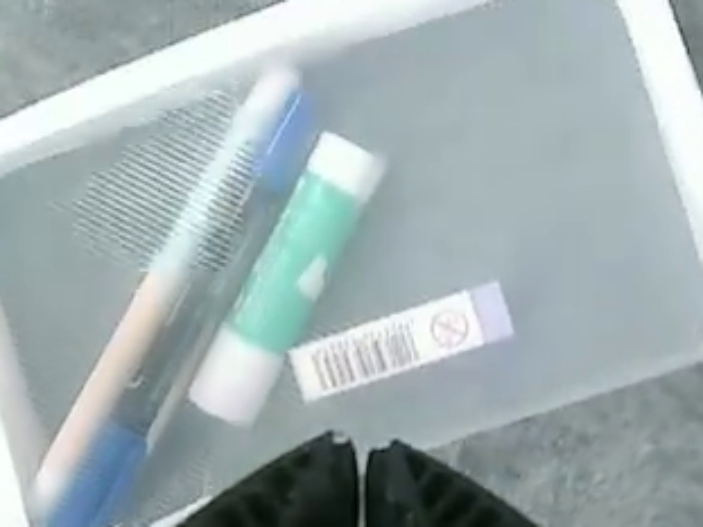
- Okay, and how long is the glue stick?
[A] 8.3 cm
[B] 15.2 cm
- [A]
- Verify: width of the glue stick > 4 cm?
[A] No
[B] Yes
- [A]
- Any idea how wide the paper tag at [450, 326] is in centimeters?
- 1.6 cm
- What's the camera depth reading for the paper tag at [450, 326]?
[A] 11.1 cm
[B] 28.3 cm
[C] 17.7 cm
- [B]
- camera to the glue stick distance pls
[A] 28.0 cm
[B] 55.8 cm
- [A]
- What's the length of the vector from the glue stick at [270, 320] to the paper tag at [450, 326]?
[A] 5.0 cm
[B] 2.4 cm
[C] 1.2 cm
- [A]
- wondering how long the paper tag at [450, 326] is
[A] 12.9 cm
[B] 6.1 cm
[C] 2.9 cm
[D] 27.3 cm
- [B]
